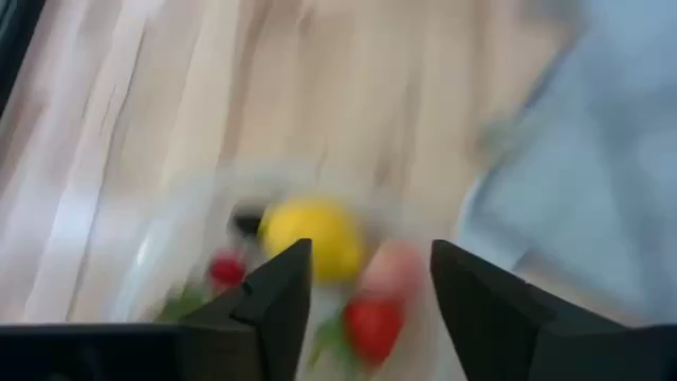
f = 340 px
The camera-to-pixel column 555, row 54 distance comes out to 20.0 cm.
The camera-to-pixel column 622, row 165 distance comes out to 17.4 cm.
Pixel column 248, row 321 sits 5.8 cm from the camera.
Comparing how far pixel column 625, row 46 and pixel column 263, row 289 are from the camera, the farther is pixel column 625, row 46.
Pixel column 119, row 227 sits 24.0 cm from the camera.
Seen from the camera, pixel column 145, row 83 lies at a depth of 26.9 cm.
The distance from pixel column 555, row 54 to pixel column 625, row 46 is 3.2 cm.
